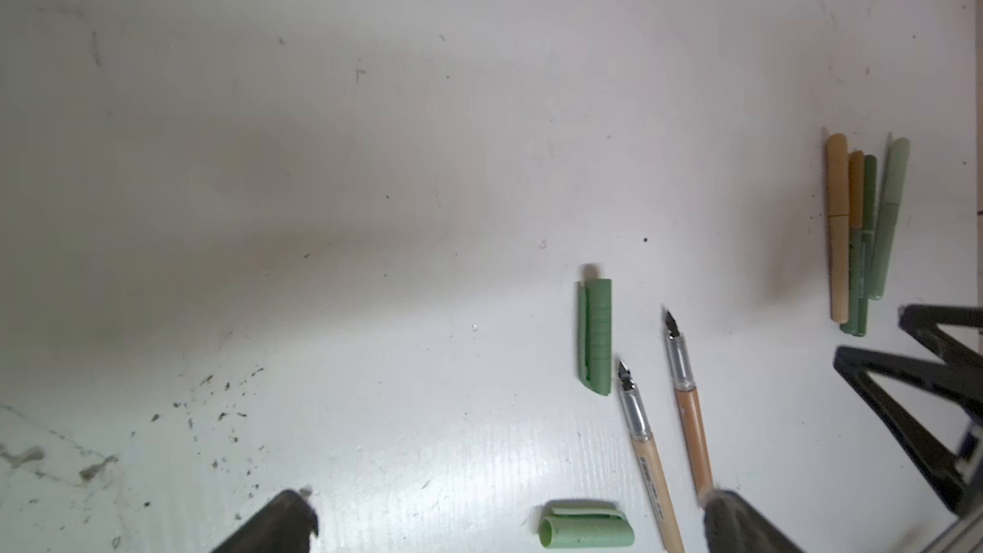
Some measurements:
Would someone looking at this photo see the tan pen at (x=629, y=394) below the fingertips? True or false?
False.

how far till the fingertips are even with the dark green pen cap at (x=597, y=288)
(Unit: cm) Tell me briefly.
12.6 centimetres from the fingertips.

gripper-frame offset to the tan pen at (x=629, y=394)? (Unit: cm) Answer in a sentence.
Go 6.9 centimetres to the right, 6.4 centimetres down and 11.4 centimetres forward.

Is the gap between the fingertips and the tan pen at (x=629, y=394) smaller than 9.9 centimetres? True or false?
false

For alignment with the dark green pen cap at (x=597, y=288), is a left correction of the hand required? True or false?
false

